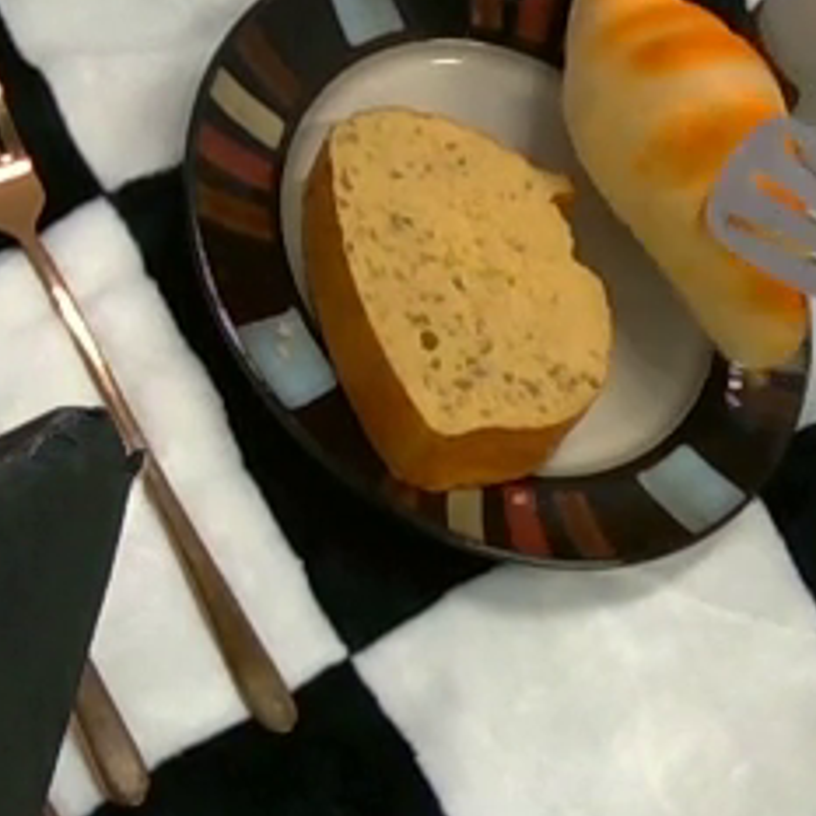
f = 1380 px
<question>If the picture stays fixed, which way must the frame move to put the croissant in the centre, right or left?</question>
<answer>right</answer>
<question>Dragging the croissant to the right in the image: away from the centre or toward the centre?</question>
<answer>away from the centre</answer>
